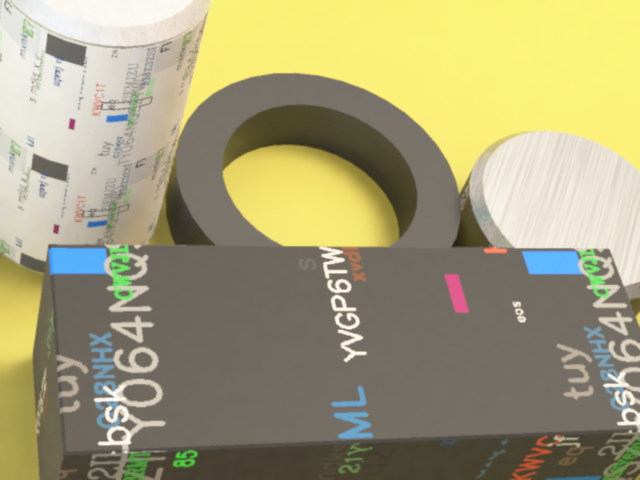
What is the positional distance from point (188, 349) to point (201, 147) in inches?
4.87

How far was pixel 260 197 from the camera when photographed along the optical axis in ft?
1.673

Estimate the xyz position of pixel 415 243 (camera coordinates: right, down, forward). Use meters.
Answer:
(0.035, 0.001, 0.483)

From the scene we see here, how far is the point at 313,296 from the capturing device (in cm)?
40.5

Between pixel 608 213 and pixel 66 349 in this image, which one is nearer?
pixel 66 349

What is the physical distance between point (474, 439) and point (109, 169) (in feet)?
0.469

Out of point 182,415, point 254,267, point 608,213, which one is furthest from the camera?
point 608,213

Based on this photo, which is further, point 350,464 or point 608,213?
point 608,213

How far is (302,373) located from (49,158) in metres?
0.106

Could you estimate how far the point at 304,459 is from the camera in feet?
1.244

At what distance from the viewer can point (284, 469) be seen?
1.253 feet

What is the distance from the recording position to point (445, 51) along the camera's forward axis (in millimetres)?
592

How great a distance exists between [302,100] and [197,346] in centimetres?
16.0

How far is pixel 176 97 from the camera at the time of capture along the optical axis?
41.0 cm

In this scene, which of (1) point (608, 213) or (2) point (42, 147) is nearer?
(2) point (42, 147)

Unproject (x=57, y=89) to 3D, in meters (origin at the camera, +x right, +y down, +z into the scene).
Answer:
(-0.078, -0.045, 0.388)

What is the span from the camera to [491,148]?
511 mm

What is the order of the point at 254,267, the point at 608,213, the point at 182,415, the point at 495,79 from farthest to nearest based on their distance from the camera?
1. the point at 495,79
2. the point at 608,213
3. the point at 254,267
4. the point at 182,415

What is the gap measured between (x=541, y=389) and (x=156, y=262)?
125mm

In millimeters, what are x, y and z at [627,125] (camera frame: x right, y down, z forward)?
(140, -52, 591)

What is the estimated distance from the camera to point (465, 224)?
0.497 metres

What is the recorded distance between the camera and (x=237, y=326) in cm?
39.1

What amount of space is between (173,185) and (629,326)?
0.171m
